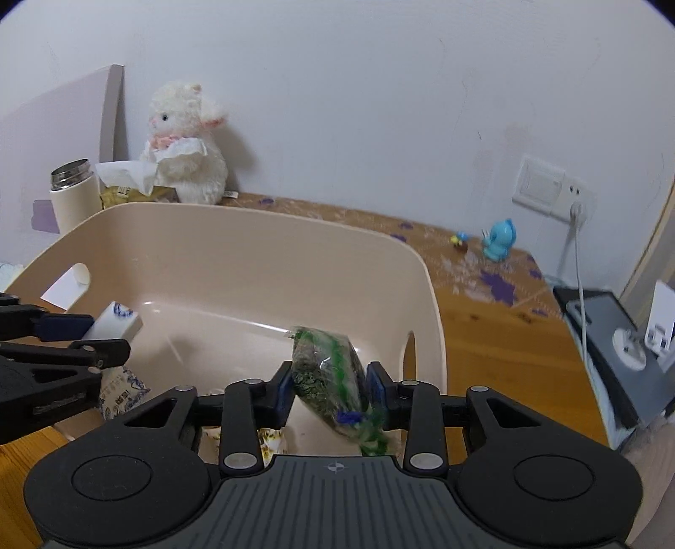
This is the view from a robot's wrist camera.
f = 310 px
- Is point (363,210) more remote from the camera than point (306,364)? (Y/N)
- Y.
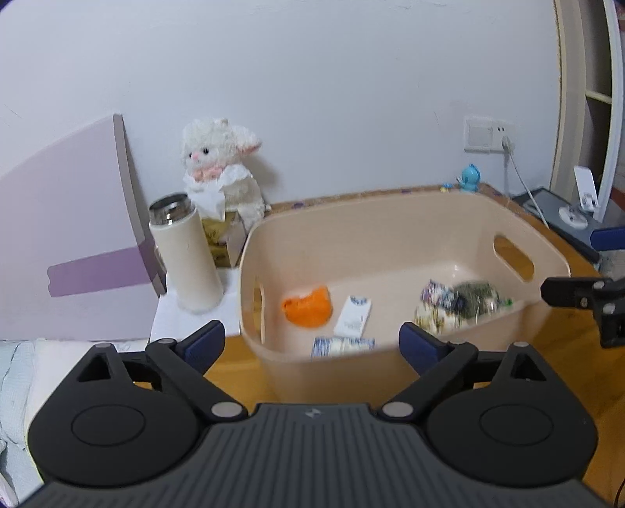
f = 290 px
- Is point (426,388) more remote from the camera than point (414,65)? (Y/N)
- N.
